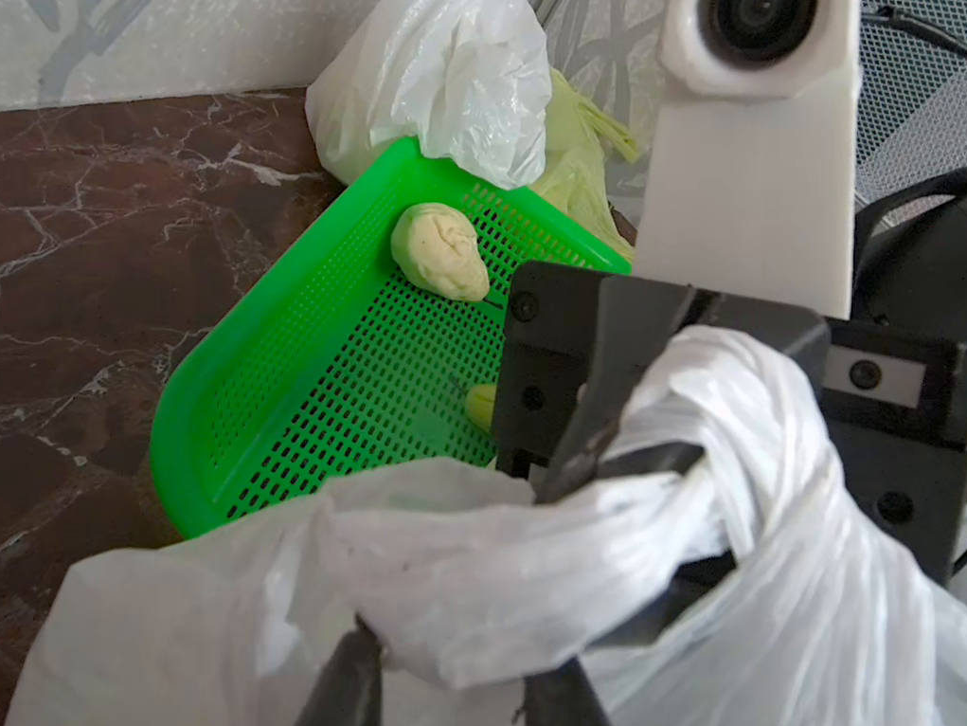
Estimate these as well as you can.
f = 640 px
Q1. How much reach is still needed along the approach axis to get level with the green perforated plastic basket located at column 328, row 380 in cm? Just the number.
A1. 31.1

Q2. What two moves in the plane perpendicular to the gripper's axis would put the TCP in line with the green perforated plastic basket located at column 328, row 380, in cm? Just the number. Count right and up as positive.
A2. (-8.7, -16.0)

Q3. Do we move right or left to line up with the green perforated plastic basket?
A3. left

